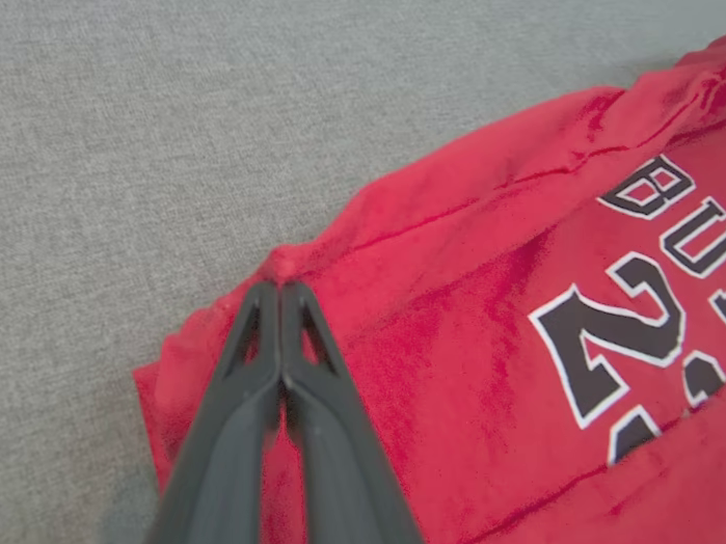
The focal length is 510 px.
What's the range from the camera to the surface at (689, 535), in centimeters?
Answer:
17.9cm
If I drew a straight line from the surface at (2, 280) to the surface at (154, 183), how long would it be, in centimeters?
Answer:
5.7cm
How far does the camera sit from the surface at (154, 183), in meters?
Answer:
0.167m
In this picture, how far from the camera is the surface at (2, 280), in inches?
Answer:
5.3in
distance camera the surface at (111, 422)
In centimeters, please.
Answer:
13.3cm
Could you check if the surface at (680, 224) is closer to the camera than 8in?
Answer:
no
